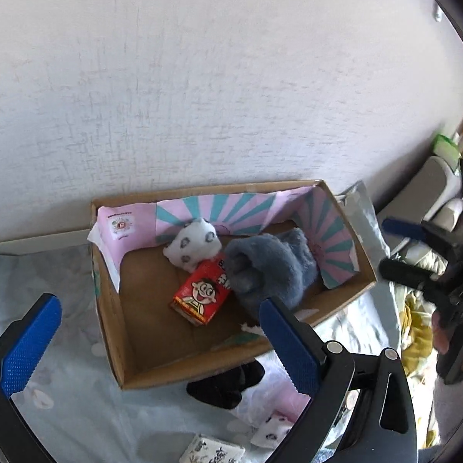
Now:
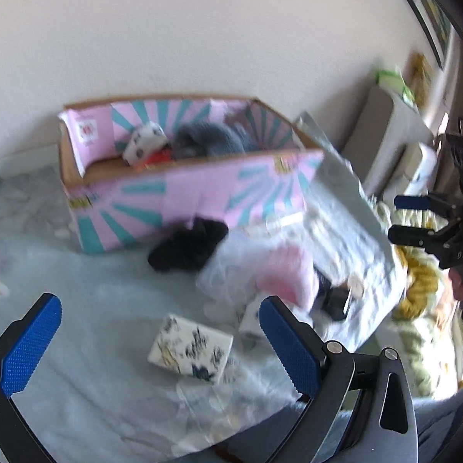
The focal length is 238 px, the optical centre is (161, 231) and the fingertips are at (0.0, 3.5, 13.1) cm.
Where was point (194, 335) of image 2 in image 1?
[217, 452]
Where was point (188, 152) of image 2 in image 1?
[244, 284]
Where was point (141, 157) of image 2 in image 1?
[187, 262]
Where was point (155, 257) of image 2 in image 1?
[193, 387]
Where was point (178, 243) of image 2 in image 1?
[217, 382]
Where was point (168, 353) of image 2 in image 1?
out of view
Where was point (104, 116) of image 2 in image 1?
[145, 212]
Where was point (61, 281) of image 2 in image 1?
[102, 398]
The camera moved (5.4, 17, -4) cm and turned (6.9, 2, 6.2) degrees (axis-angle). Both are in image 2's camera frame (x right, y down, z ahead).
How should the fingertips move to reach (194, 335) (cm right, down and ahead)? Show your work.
In image 1: (217, 452)
Lens distortion: too large to triangulate
Depth by eye ≈ 19.6 cm
Right of the camera ≈ 3.0 cm
Down from the camera ≈ 9.3 cm
From the fingertips = (right, down, depth) - fingertips = (3.0, 9.3, 19.6) - (0.0, 3.5, 13.1) = (3.0, 5.8, 6.5) cm
Is that point where the fingertips would close? no
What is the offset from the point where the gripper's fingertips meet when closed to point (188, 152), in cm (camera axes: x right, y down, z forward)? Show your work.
In image 1: (244, 284)
Lens distortion: small
Corrected for the turn = (244, 284) rotated by (-6.9, -2, -6.2) degrees = (244, 305)
Shift in y = 305 - 152 = 153 px
Pixels from centre = 305 - 231 = 74 px
Depth = (focal length * move down - pixels from centre * move ahead) / shift = (238 * 17 - 74 * (-4)) / 153 = (4046 - (-296)) / 153 = 4342 / 153 = 28.4 cm
Right of the camera ≈ 3.4 cm
Down from the camera ≈ -9.8 cm
From the fingertips = (right, down, depth) - fingertips = (3.4, -9.8, 28.4) - (0.0, 3.5, 13.1) = (3.4, -13.3, 15.3) cm
Is that point where the fingertips would close? no
